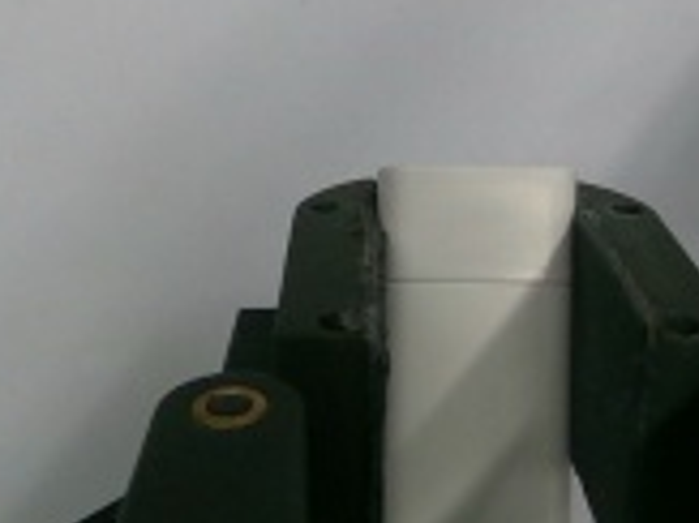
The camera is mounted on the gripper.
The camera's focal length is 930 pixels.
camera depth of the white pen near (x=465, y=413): 9.4 centimetres.
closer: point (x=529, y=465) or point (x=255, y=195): Point (x=529, y=465).
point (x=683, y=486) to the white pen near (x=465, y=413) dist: 2.4 centimetres.
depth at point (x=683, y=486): 7.6 centimetres.
